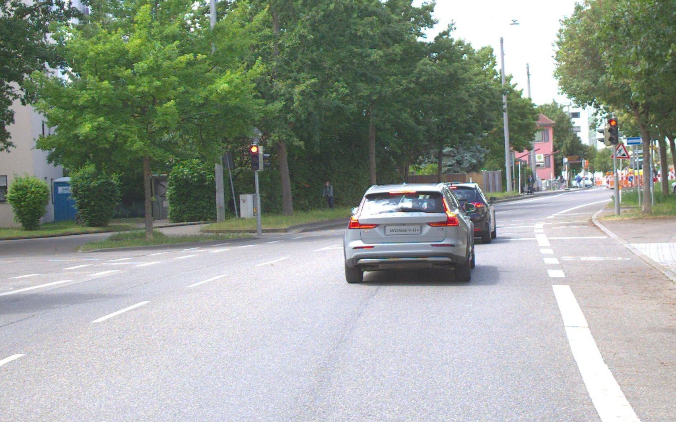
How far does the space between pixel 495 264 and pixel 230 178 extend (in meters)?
31.8

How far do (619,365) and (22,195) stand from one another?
4906 cm

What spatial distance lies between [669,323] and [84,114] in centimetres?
2949

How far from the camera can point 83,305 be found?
62.1ft

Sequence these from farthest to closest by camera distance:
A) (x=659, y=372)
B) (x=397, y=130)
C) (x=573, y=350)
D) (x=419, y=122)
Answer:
1. (x=397, y=130)
2. (x=419, y=122)
3. (x=573, y=350)
4. (x=659, y=372)

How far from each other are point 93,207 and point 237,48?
17.0 m

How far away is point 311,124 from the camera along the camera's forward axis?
6074 centimetres

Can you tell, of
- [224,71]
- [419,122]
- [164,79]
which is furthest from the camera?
[419,122]

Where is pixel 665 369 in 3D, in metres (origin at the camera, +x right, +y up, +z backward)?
(2.70, -1.30, -11.25)

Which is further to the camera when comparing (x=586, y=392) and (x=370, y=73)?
(x=370, y=73)

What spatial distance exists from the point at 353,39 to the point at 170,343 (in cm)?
4094

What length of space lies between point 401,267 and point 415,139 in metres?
59.9

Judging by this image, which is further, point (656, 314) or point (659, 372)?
point (656, 314)

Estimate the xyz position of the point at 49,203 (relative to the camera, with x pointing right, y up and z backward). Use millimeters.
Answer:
(-12241, 325, -57702)

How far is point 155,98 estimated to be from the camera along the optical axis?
4687 centimetres

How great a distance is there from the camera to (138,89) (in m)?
42.0

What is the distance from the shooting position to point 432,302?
16.9 meters

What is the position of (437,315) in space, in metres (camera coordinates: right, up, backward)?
(1.12, -1.17, -15.40)

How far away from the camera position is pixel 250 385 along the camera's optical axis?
33.1 ft

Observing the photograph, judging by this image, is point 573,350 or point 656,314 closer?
point 573,350

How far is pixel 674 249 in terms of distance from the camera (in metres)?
27.5

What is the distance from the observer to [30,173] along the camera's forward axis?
2381 inches

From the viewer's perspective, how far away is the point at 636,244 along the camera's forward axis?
96.2 feet
